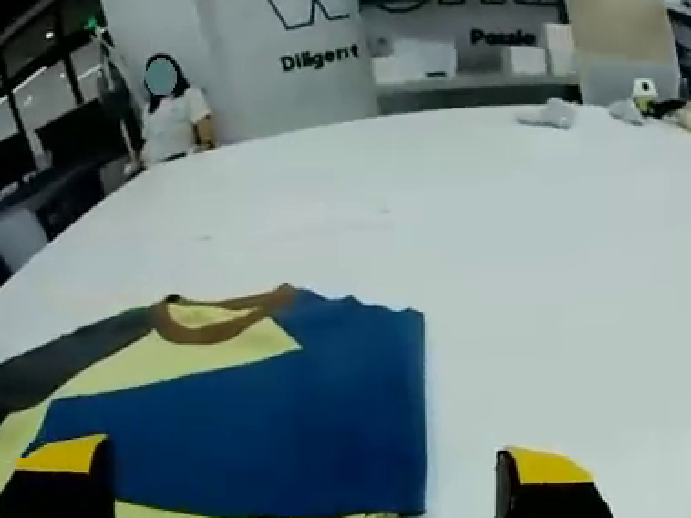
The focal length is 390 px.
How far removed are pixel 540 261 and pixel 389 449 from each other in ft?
0.73

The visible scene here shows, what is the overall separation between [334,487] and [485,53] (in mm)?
2709

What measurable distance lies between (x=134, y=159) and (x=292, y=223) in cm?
232.9

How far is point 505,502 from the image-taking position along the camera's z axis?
7.8 cm

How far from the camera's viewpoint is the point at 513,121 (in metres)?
0.75

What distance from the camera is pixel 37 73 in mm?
2621

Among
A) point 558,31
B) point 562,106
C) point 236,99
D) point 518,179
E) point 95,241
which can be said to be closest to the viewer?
point 518,179

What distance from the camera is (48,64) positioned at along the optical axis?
2.59 meters

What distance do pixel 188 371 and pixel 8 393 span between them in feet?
0.73

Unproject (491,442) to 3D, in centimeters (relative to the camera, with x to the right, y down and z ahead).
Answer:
(8.3, 9.9, 18.5)

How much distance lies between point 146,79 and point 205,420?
2318 mm

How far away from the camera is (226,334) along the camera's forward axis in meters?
0.29

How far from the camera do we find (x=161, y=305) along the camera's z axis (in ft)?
1.14

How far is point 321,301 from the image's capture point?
1.026ft

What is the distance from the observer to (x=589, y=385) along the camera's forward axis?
19.7cm

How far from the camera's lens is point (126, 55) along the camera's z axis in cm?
200.5

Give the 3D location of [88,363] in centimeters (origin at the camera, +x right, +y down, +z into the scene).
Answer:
(-23.3, 9.6, 28.7)

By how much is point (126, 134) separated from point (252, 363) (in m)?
2.58

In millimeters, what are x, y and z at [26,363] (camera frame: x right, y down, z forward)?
(-339, 112, 298)

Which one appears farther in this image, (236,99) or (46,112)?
(46,112)

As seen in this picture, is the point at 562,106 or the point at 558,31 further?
the point at 558,31

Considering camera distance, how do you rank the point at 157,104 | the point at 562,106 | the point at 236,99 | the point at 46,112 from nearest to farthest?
the point at 562,106, the point at 157,104, the point at 236,99, the point at 46,112

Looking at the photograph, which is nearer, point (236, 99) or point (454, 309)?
point (454, 309)
